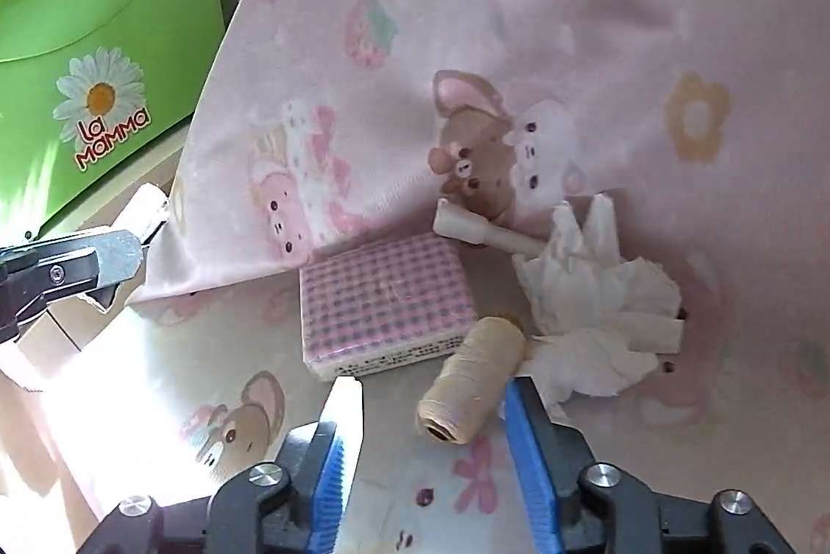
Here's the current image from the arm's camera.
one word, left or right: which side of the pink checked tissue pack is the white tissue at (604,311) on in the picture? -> right
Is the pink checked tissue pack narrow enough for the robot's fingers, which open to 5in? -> yep
